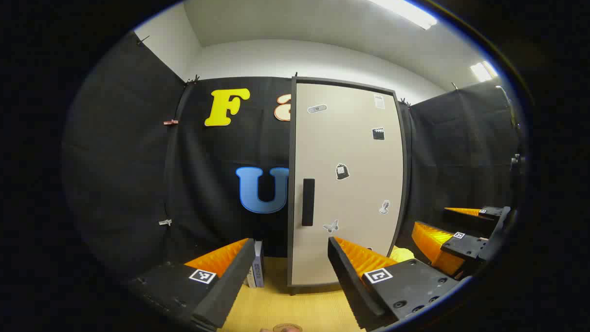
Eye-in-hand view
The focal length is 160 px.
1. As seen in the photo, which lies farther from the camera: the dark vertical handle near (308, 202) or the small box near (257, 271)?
The small box
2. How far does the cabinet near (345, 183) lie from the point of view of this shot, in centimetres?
43.0 centimetres
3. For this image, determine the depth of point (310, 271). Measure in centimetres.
42.1 centimetres
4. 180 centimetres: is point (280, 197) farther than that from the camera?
No
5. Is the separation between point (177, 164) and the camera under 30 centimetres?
No
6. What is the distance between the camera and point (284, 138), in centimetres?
91.3 centimetres
